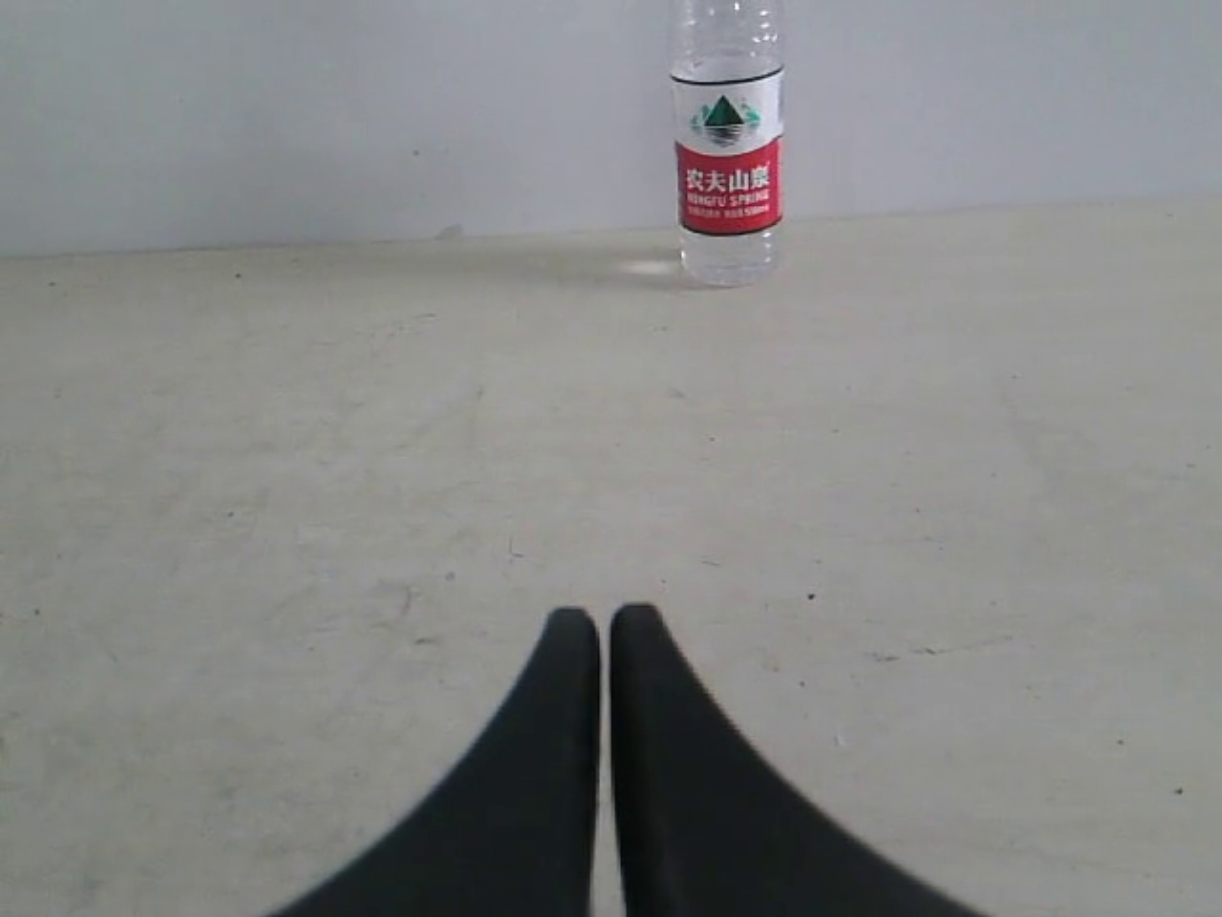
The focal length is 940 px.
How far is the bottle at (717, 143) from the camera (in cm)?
53.0
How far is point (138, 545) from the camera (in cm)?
43.6
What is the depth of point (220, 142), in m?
0.68
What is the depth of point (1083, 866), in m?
0.27
